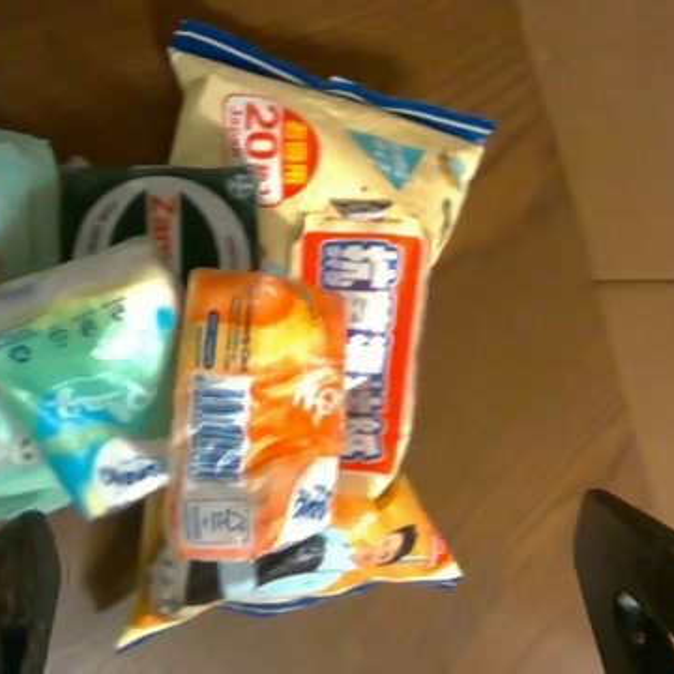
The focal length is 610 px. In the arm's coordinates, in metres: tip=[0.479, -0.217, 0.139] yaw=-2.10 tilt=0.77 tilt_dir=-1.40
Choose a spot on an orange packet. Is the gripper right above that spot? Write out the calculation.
Orange packet: at (251, 422)
Spot straight below the gripper: (114, 471)
Error right in the image ≈ 0.026 m
Error up in the image ≈ 0.014 m
Image right, in the arm's axes = (cos(yaw), sin(yaw)) = (cos(-2.10), sin(-2.10)) = (-0.505, -0.863)
Image up, in the arm's axes = (-sin(yaw), cos(yaw)) = (0.863, -0.505)
Move = error right × image right + error up × image up = 0.026 × (-0.505, -0.863) + 0.014 × (0.863, -0.505) = (-0.001, -0.030) m
Target = tip + move = (0.479, -0.217) + (-0.001, -0.030) = (0.478, -0.247) m
Length of the move = √((-0.001)² + (-0.030)²) = 0.030 m
Lined up (within 0.02 m)? 0.030 ≥ 0.02, so no
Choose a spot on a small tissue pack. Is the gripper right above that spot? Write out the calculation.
Small tissue pack: at (73, 375)
Spot straight below the gripper: (114, 471)
Error right in the image ≈ -0.012 m
Error up in the image ≈ 0.026 m
Image right, in the arm's axes = (cos(yaw), sin(yaw)) = (cos(-2.10), sin(-2.10)) = (-0.505, -0.863)
Image up, in the arm's axes = (-sin(yaw), cos(yaw)) = (0.863, -0.505)
Move = error right × image right + error up × image up = -0.012 × (-0.505, -0.863) + 0.026 × (0.863, -0.505) = (0.028, -0.003) m
Target = tip + move = (0.479, -0.217) + (0.028, -0.003) = (0.507, -0.220) m
Length of the move = √(0.028² + (-0.003)²) = 0.028 m
Lined up (within 0.02 m)? 0.028 ≥ 0.02, so no
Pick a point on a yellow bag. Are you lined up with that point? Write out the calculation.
Yellow bag: at (345, 206)
Spot straight below the gripper: (114, 471)
Error right in the image ≈ 0.080 m
Error up in the image ≈ 0.084 m
Image right, in the arm's axes = (cos(yaw), sin(yaw)) = (cos(-2.10), sin(-2.10)) = (-0.505, -0.863)
Image up, in the arm's axes = (-sin(yaw), cos(yaw)) = (0.863, -0.505)
Move = error right × image right + error up × image up = 0.080 × (-0.505, -0.863) + 0.084 × (0.863, -0.505) = (0.032, -0.111) m
Target = tip + move = (0.479, -0.217) + (0.032, -0.111) = (0.511, -0.328) m
Length of the move = √(0.032² + (-0.111)²) = 0.116 m
Lined up (within 0.02 m)? 0.116 ≥ 0.02, so no
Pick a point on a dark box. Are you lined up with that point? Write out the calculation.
Dark box: at (158, 214)
Spot straight below the gripper: (114, 471)
Error right in the image ≈ 0.011 m
Error up in the image ≈ 0.071 m
Image right, in the arm's axes = (cos(yaw), sin(yaw)) = (cos(-2.10), sin(-2.10)) = (-0.505, -0.863)
Image up, in the arm's axes = (-sin(yaw), cos(yaw)) = (0.863, -0.505)
Move = error right × image right + error up × image up = 0.011 × (-0.505, -0.863) + 0.071 × (0.863, -0.505) = (0.056, -0.045) m
Target = tip + move = (0.479, -0.217) + (0.056, -0.045) = (0.535, -0.262) m
Length of the move = √(0.056² + (-0.045)²) = 0.072 m
Lined up (within 0.02 m)? 0.072 ≥ 0.02, so no
